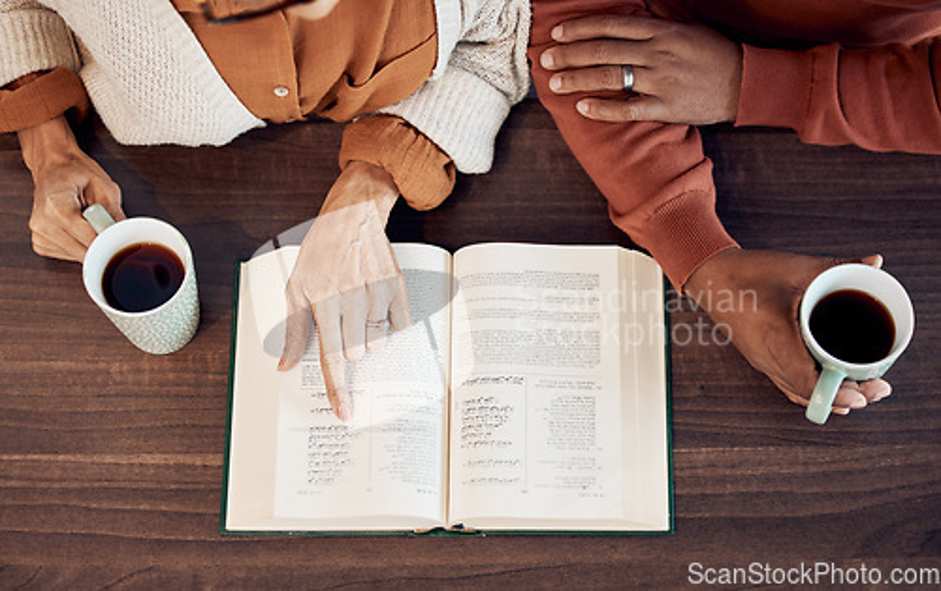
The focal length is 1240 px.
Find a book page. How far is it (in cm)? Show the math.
Pixel: (330, 448)
Opposite edges: (303, 527), (398, 245)
Size in the image = √((398 - 303)² + (527 - 245)²) = 298 px
Physical size ≈ 21.8 cm
Depth = focal length · physical size / size in the image = 1240 · 21.8 / 298 = 90.7 cm
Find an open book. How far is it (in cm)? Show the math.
Pixel: (463, 401)
Opposite edges: (230, 435), (667, 371)
Size in the image = √((667 - 230)² + (435 - 371)²) = 442 px
Physical size ≈ 32.7 cm
Depth = focal length · physical size / size in the image = 1240 · 32.7 / 442 = 91.7 cm
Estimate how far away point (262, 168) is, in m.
0.985
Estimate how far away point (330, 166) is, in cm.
99.3
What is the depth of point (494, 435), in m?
0.910
